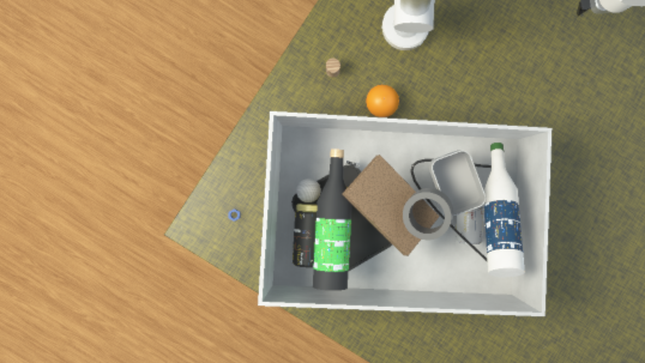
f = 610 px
- What's the depth to the box at x=389, y=203? Report lengths in centimeters.
= 132
- Figure out whether the bottle at x=502, y=219 or the spot at pixel x=471, y=254 is nearer the camera.
= bottle at x=502, y=219
- How far off is the spot at pixel x=35, y=31 from whoever took this picture? Report lengths in centimeters.
= 220
- Check: the ball at x=308, y=191 nearer than 84 centimeters to camera? (yes/no)
= No
